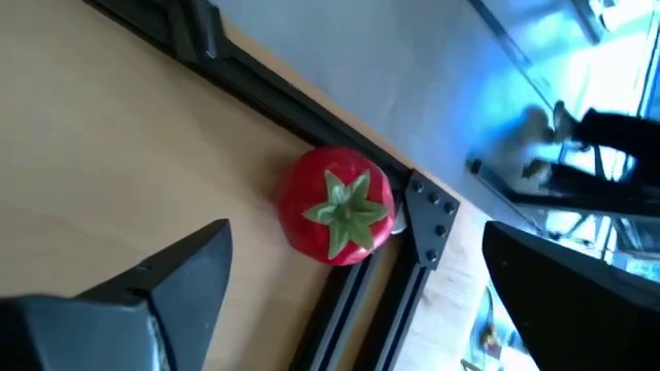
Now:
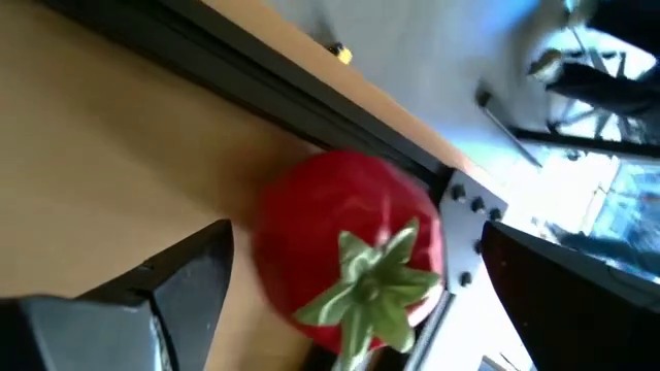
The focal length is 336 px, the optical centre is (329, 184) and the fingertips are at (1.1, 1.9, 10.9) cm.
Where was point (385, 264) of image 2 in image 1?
[353, 198]
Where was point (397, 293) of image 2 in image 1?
[362, 216]
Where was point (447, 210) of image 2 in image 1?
[410, 198]
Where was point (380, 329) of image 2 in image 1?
[352, 235]
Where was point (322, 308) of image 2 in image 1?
[318, 212]
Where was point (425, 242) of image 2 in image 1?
[378, 187]
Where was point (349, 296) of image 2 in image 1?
[333, 213]
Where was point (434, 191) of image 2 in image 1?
[401, 184]
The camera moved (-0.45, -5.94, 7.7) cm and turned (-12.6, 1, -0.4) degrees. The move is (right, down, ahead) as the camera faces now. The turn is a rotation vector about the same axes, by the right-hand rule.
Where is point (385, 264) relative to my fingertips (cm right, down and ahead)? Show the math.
Match in image 1: (353, 198)
Lens distortion: small
With the camera's turn undone = (353, 198) rotated by (12.6, -1, 0.4) degrees = (348, 124)
Parallax in y = 124 - 264 = -140 px
Pixels from centre = 124 - 184 = -60 px
Depth = (focal length * move down - pixels from centre * move ahead) / parallax = (336 * (-5.94) - (-60) * 7.7) / (-140) = (-1995.84 - (-462)) / (-140) = -1533.84 / (-140) = 11.0 cm
Right of the camera = (x - centre x) * depth / focal length = (385 - 329) * 11.0 / 336 = 1.8 cm
Down from the camera = (y - centre y) * depth / focal length = (264 - 184) * 11.0 / 336 = 2.6 cm
Offset = (right, down, depth) - fingertips = (1.8, 2.6, 11.0) - (1.1, 1.9, 10.9) = (0.7, 0.7, 0.1) cm
Between the fingers? yes
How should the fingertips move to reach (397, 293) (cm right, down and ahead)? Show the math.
Match in image 1: (362, 216)
Lens distortion: small
With the camera's turn undone = (362, 216) rotated by (12.6, -1, 0.4) degrees = (356, 142)
Parallax in y = 142 - 293 = -151 px
Pixels from centre = 142 - 184 = -42 px
Depth = (focal length * move down - pixels from centre * move ahead) / parallax = (336 * (-5.94) - (-42) * 7.7) / (-151) = (-1995.84 - (-323.4)) / (-151) = -1672.44 / (-151) = 11.1 cm
Right of the camera = (x - centre x) * depth / focal length = (397 - 329) * 11.1 / 336 = 2.2 cm
Down from the camera = (y - centre y) * depth / focal length = (293 - 184) * 11.1 / 336 = 3.6 cm
Offset = (right, down, depth) - fingertips = (2.2, 3.6, 11.1) - (1.1, 1.9, 10.9) = (1.1, 1.7, 0.2) cm
Between the fingers? maybe
